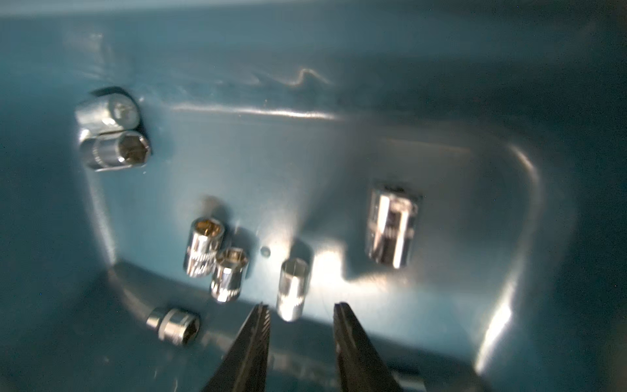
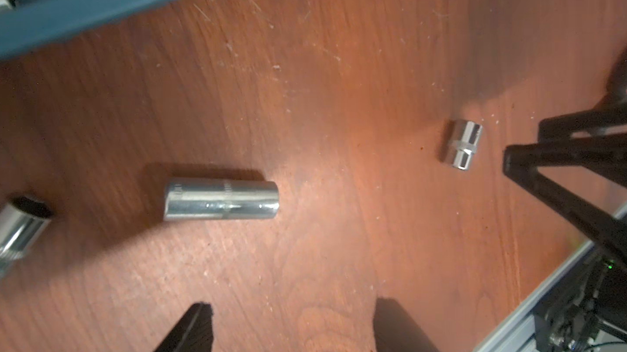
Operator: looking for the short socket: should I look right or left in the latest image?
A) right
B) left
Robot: B
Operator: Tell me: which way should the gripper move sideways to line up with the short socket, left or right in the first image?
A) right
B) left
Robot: B
